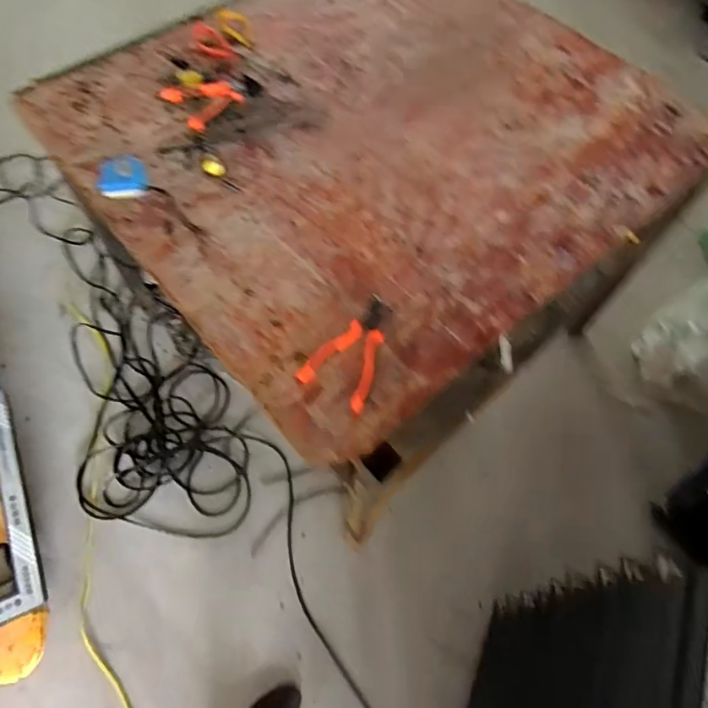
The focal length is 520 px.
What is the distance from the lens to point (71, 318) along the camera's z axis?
1.598 metres

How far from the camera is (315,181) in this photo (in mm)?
888

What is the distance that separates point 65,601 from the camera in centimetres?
123.7

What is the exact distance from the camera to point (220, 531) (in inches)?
53.09

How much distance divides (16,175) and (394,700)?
6.606ft

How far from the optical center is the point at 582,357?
5.326ft

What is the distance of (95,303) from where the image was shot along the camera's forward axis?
1.624m

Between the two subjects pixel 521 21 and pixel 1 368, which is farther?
pixel 1 368

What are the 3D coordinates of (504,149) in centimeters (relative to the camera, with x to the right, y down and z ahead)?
(27.4, -37.1, 95.0)

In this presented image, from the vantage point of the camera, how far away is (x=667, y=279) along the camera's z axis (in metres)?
1.610

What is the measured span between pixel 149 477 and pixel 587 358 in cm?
131.9

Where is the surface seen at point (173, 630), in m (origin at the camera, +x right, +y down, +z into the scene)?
(-0.429, 0.658, 1.242)

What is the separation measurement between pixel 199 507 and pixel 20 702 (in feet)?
1.752

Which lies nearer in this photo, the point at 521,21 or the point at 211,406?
the point at 521,21

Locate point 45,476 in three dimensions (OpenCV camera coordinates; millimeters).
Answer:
(-812, 321, 1374)

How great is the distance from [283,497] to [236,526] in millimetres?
139

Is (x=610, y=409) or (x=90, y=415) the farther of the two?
(x=610, y=409)

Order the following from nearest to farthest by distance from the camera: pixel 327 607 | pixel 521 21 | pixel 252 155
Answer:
pixel 252 155, pixel 521 21, pixel 327 607

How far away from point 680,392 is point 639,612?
93.9cm

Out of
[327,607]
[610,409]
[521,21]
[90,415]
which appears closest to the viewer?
[521,21]

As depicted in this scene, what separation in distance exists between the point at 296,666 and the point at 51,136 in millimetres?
1197

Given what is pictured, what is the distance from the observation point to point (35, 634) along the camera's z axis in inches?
45.39

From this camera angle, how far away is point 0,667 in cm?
112.8
